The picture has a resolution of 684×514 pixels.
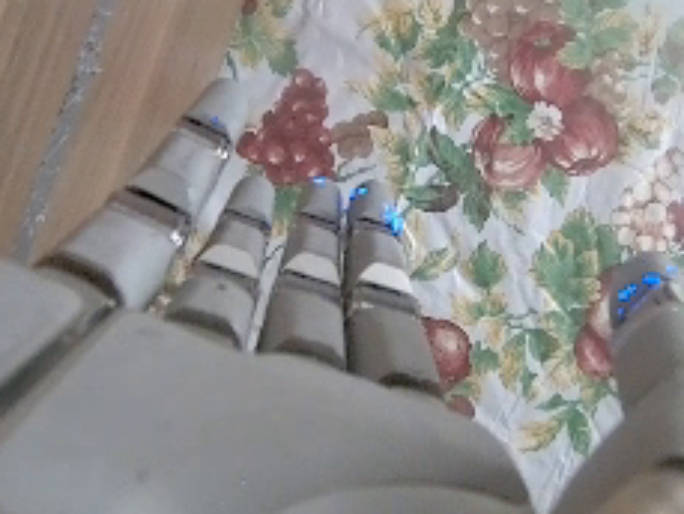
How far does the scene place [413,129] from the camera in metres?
0.554

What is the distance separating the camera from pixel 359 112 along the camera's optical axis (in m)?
0.553

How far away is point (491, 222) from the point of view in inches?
22.16

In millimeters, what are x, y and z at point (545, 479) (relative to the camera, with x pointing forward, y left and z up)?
(591, -182, -179)

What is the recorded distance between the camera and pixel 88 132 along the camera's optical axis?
322 mm

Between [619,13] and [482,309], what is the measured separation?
26.4 cm

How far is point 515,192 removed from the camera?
56.0cm

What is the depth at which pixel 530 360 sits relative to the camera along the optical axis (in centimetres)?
57.8

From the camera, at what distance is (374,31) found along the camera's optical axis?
0.546 meters

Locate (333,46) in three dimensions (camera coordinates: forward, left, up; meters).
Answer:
(0.548, 0.005, 0.163)

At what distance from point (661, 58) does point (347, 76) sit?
273 millimetres

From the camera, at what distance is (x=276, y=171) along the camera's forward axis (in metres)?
0.558

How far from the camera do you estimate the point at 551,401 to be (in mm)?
582

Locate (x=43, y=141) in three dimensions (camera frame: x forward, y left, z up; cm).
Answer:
(27.9, 11.8, 4.4)

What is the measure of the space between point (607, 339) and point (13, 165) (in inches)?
19.09
